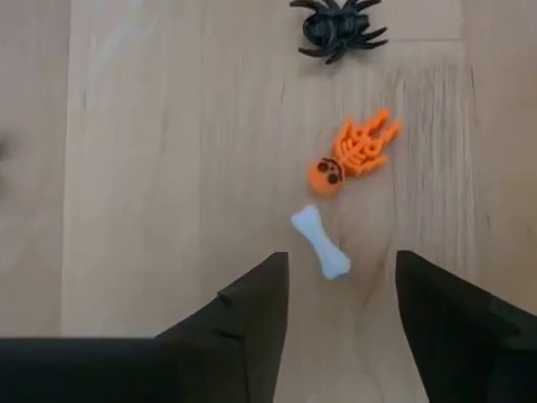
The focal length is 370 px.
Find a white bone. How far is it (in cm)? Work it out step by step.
Position in the image: (333, 259)
Edges: (301, 210), (340, 274)
Size in the image = sqrt((340 - 301)**2 + (274 - 210)**2) = 75 px
Actual size ~ 2.6 cm
Distance from the camera = focal length * actual size / size in the image = 370 * 2.6 / 75 = 12.8 cm
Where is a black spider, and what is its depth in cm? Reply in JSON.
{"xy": [333, 28], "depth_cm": 12.8}
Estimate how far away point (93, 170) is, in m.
0.128
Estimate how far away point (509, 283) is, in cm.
13.0
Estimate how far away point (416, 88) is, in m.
0.134
